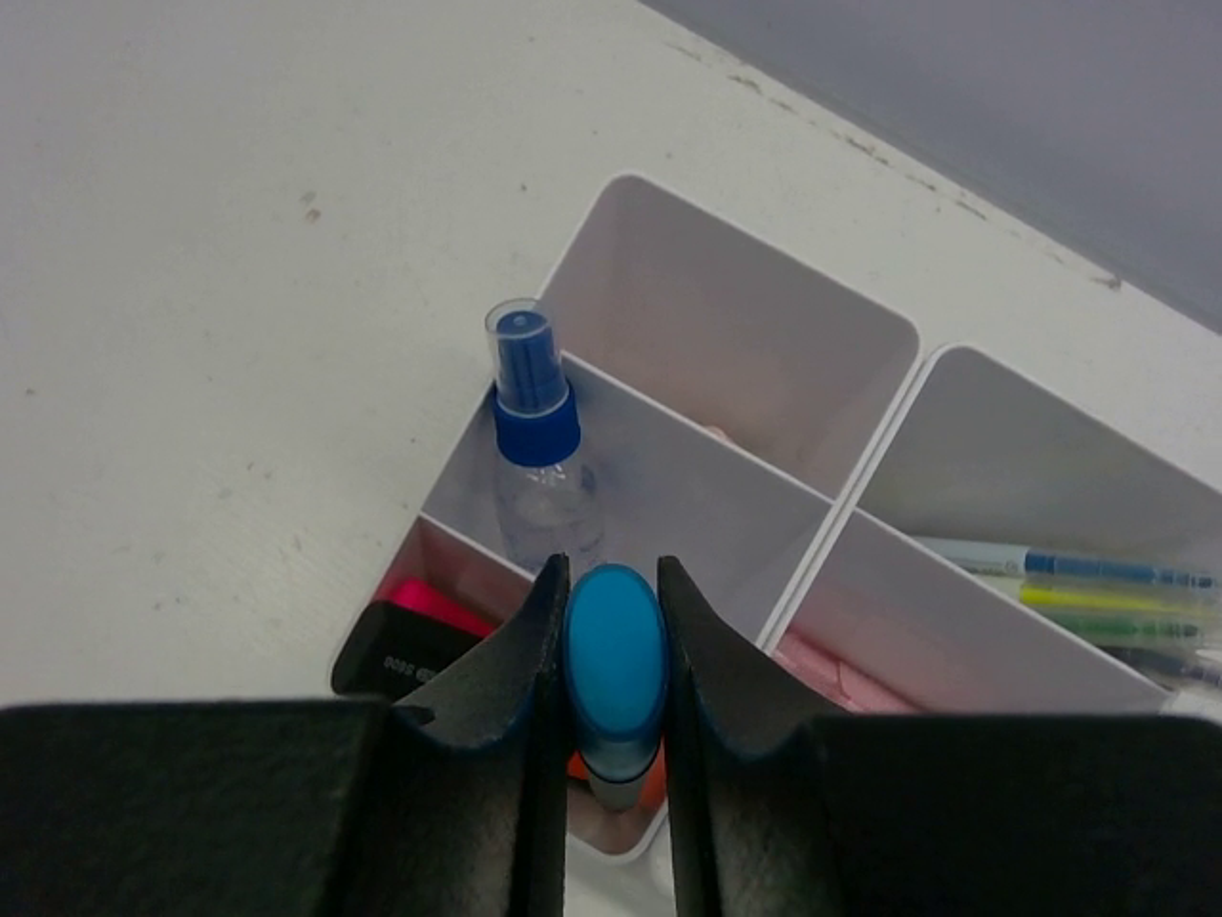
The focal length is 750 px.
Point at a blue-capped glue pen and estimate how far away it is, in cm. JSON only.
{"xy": [617, 663], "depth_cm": 10.4}
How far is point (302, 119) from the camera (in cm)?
35.8
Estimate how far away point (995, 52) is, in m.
0.39
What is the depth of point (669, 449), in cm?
20.6
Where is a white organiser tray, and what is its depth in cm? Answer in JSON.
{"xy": [694, 329], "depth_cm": 22.9}
